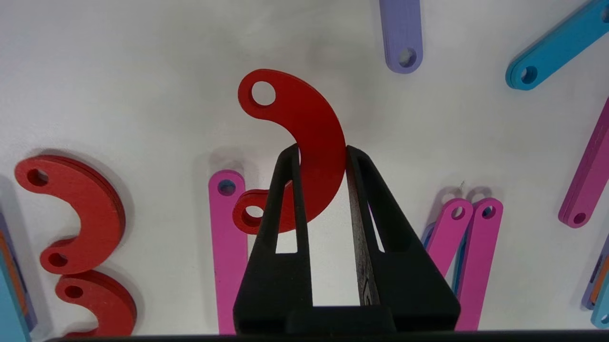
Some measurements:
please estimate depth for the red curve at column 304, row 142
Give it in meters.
0.125 m
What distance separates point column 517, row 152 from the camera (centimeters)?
19.6 cm
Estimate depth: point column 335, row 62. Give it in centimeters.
16.3 cm
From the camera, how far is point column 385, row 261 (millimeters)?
76 mm
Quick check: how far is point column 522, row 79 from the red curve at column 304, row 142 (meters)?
0.145 m
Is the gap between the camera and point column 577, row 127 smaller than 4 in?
no
